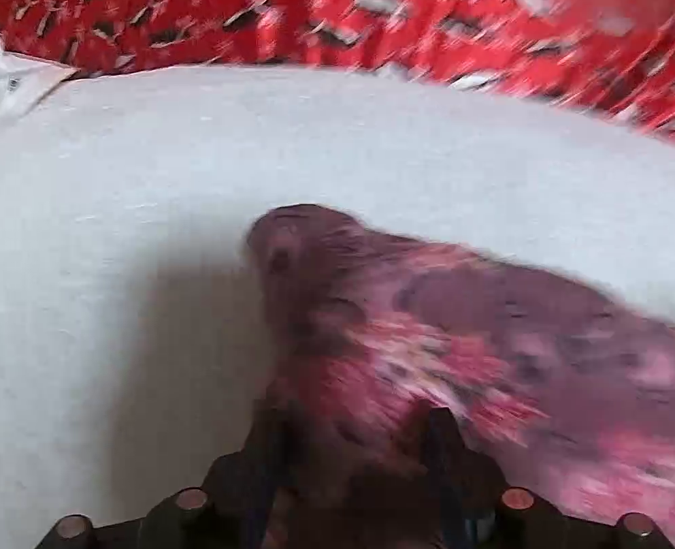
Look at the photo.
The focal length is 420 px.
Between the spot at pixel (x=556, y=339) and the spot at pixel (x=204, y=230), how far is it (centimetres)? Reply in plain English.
They're about 17 centimetres apart.

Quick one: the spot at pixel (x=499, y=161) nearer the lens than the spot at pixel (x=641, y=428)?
No.

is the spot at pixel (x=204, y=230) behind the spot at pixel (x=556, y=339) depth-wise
Yes.

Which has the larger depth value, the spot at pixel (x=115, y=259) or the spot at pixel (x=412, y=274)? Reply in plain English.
That would be the spot at pixel (x=115, y=259).

